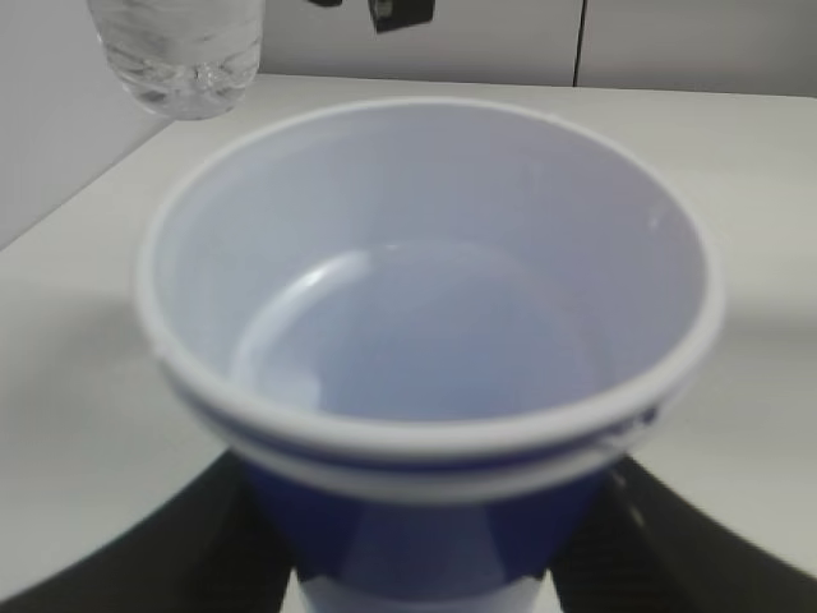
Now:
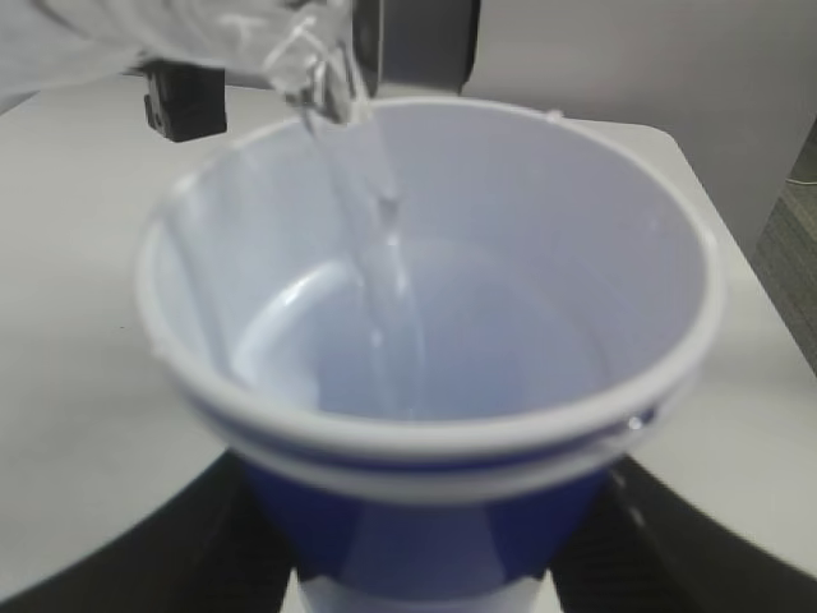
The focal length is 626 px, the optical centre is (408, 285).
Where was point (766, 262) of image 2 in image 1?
out of view
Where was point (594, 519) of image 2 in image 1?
on the gripper
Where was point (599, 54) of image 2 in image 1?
[758, 21]
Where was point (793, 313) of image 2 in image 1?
out of view
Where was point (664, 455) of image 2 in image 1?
out of view
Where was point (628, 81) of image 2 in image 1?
[791, 48]
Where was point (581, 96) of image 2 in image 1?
[738, 67]
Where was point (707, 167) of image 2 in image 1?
out of view
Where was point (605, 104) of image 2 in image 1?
[765, 74]
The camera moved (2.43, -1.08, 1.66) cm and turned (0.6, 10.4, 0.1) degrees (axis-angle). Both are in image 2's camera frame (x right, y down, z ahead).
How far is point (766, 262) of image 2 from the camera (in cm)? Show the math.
Match in image 1: out of view, so can't triangulate
Estimated depth ≈ 142.2 cm
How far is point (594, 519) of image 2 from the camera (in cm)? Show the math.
Match in image 1: it moves with the camera, so can't triangulate
Estimated depth ≈ 8.9 cm
